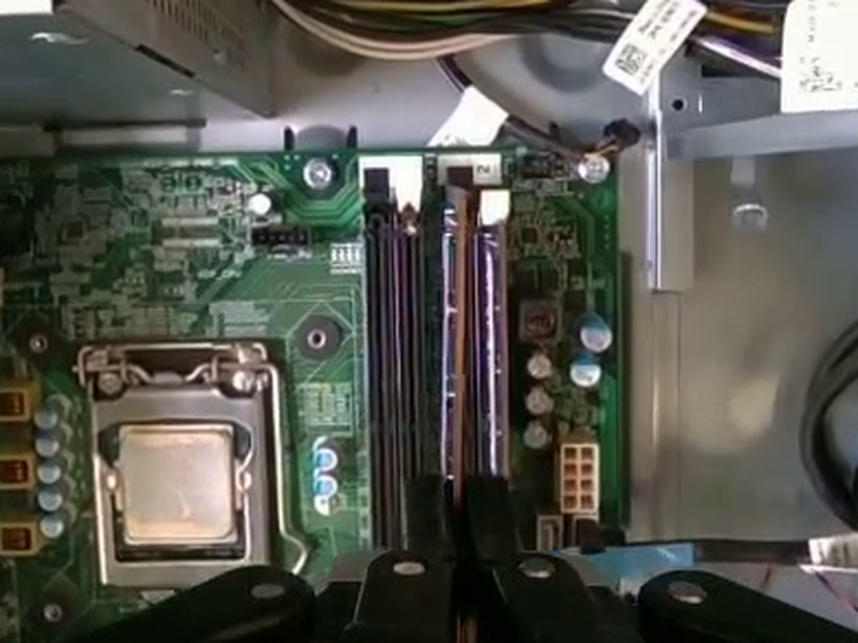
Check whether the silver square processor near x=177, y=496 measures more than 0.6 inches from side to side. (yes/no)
yes

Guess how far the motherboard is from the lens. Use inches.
8.9 inches

